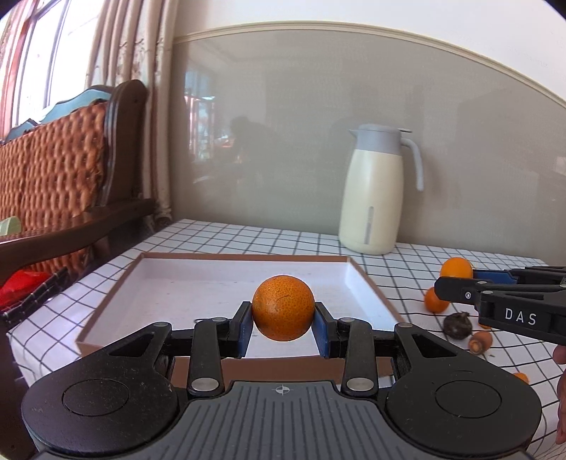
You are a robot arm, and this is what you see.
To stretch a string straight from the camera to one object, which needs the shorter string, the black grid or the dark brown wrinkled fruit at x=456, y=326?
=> the dark brown wrinkled fruit
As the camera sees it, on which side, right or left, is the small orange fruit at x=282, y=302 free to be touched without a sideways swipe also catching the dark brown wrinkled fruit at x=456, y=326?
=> left
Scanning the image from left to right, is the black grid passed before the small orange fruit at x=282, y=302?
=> no
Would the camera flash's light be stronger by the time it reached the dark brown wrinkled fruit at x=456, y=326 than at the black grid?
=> yes
